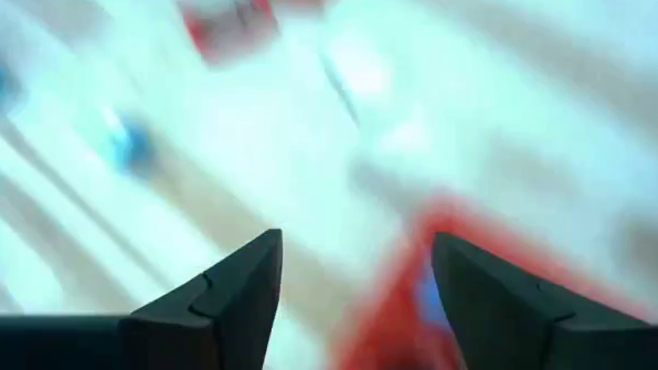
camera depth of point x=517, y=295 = 67 millimeters.
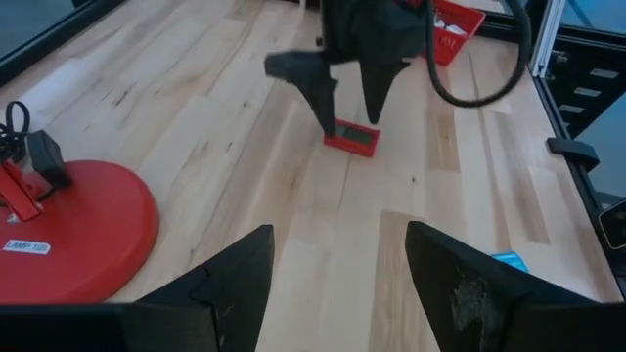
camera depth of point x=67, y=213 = 267 millimeters.
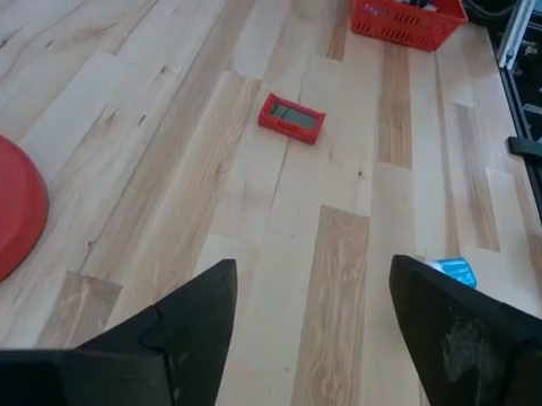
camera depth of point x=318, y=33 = 487 millimeters.
